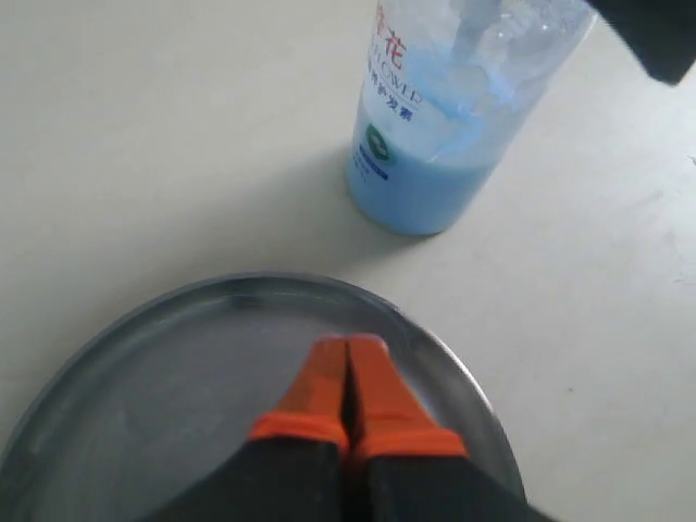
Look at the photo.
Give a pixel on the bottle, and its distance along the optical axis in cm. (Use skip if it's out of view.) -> (435, 121), 22.3 cm
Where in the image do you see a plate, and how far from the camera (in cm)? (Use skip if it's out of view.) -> (132, 371), 29.2 cm
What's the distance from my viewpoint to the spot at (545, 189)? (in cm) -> 36.8 cm
